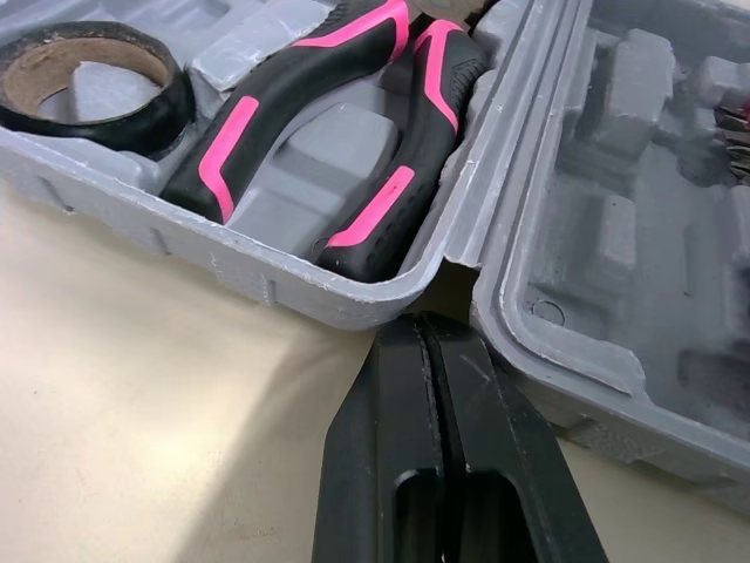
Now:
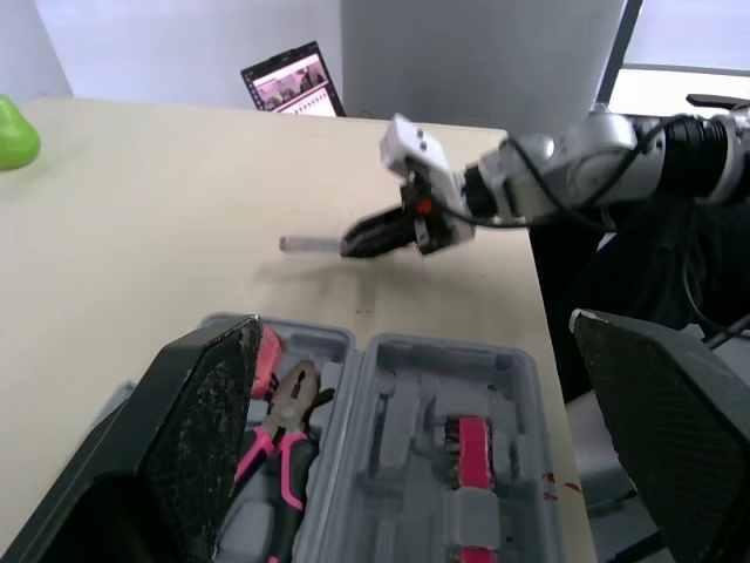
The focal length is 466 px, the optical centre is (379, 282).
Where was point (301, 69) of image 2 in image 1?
out of view
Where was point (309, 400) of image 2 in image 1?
[479, 3]
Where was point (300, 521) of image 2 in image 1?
[456, 146]
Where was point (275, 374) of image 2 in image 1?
out of view
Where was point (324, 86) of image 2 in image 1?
out of view
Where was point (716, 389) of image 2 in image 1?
on the gripper
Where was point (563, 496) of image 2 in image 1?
out of view
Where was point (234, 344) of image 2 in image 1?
on the gripper
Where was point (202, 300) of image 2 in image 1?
out of view
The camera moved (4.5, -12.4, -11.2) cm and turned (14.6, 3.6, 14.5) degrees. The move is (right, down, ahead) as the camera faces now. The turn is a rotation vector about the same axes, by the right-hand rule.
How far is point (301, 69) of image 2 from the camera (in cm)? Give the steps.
Match in image 1: out of view, so can't triangulate
Estimated depth ≈ 93.3 cm
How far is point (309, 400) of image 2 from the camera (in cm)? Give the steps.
Match in image 1: (479, 3)
Lens distortion: small
Without the rotation = (479, 3) rotated by (-14.6, -3.6, -14.5) degrees = (389, 136)
Shift in y = 136 - 400 = -264 px
Pixels from centre = 136 - 282 = -146 px
Depth = (focal length · move down - pixels from centre · move ahead) / shift = (466 · (-12.4) - (-146) · (-11.2)) / (-264) = (-5778.4 - 1635.2) / (-264) = -7413.6 / (-264) = 28.1 cm
